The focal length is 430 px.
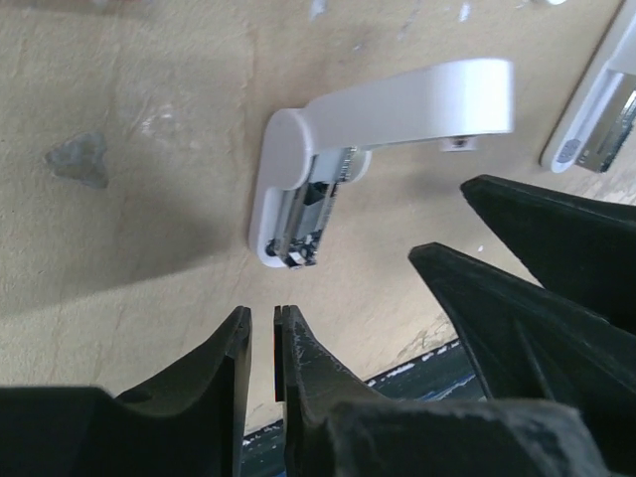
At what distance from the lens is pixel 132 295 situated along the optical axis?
0.489 feet

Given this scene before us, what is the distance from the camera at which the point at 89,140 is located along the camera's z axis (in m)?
0.114

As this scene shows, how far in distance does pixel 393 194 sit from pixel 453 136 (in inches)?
4.54

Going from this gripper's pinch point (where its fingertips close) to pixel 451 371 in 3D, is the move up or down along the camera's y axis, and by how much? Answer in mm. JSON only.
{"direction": "down", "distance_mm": 91}

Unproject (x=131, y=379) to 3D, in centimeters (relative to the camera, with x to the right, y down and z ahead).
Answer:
(-7.7, 5.8, 17.0)

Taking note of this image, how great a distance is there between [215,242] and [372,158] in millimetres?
76

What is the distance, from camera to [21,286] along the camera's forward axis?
0.123m

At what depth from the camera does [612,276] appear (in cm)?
15.2

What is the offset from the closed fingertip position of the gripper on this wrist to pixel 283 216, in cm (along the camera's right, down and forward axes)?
(0.4, -3.4, 0.8)

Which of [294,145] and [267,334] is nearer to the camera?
[294,145]

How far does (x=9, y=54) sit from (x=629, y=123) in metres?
0.288

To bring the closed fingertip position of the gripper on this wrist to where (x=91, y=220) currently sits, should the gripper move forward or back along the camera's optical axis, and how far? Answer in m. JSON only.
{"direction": "back", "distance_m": 0.022}

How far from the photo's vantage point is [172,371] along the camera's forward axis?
0.085 m

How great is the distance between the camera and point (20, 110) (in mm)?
100

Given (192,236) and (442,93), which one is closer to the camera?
(442,93)

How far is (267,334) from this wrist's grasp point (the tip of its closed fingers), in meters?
0.065

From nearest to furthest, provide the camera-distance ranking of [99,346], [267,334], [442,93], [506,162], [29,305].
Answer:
[442,93], [29,305], [99,346], [267,334], [506,162]

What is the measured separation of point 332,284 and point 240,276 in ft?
0.188

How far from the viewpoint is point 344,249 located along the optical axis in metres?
0.208

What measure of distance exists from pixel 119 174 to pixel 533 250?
148 mm

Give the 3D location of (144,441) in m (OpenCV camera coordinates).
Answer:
(-0.018, 0.021, 0.043)

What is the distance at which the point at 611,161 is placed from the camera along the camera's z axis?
259mm

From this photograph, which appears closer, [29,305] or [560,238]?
[29,305]

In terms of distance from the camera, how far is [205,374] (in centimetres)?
8.3

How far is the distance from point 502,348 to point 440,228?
0.116 m

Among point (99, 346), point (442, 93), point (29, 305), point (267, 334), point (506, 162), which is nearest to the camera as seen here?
point (442, 93)

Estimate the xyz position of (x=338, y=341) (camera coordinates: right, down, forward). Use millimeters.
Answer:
(11, 60, 252)
